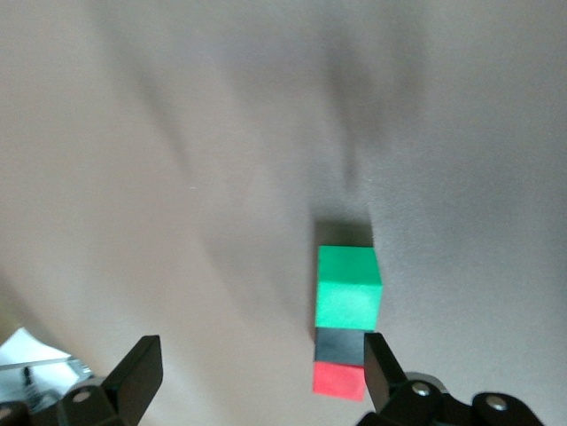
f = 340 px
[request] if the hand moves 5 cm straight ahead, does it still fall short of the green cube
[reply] No.
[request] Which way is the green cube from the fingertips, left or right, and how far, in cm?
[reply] 4.5 cm right.
